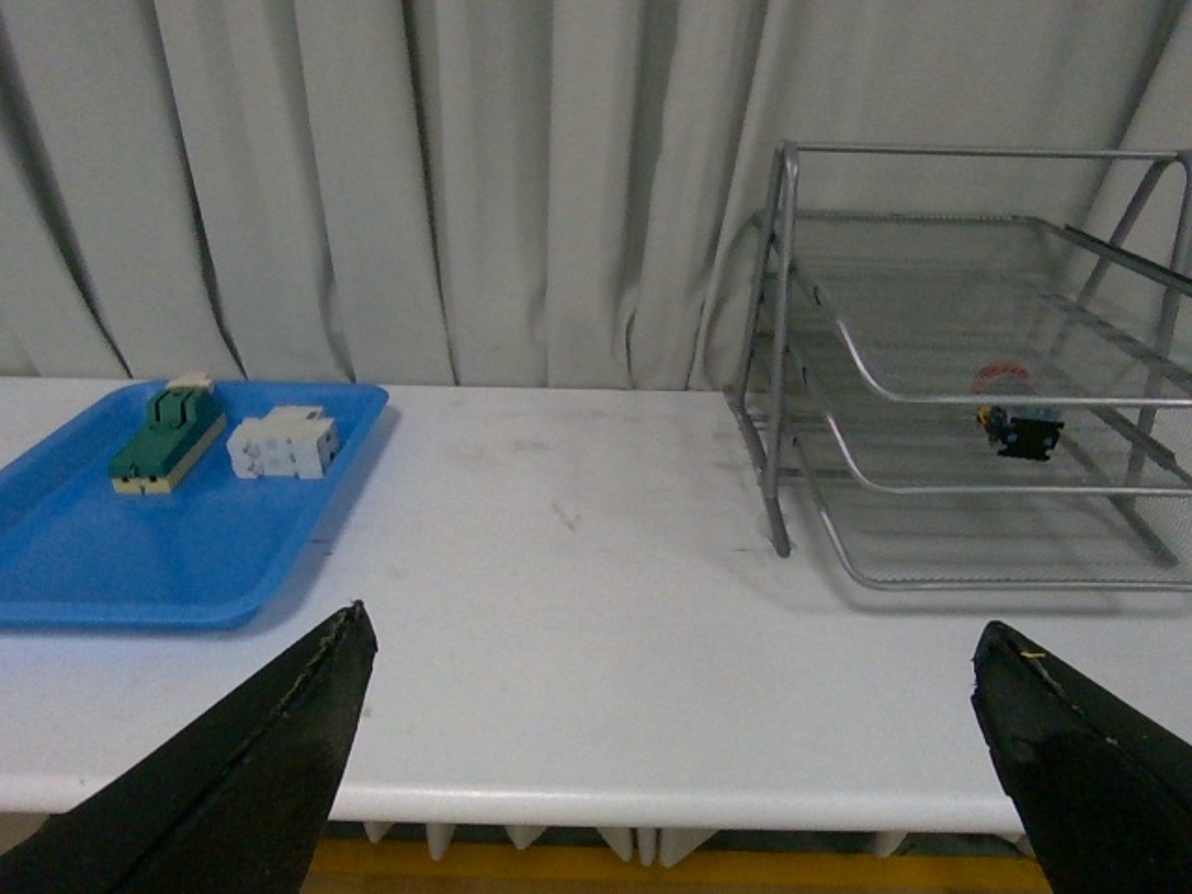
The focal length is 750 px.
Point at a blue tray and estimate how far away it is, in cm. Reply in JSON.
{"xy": [67, 520], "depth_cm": 55.3}
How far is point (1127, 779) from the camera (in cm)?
7.3
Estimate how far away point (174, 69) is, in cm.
58.0
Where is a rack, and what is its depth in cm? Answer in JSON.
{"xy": [1090, 380], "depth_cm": 62.1}
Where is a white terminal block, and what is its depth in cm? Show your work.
Location: (291, 442)
Opposite edges: (228, 442), (338, 442)
Size in the image = 338 - 228 = 110 px
Actual size ≈ 8.4 cm
Depth = focal length × actual size / size in the image = 750 × 8.4 / 110 = 57.3 cm
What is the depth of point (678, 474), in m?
0.627
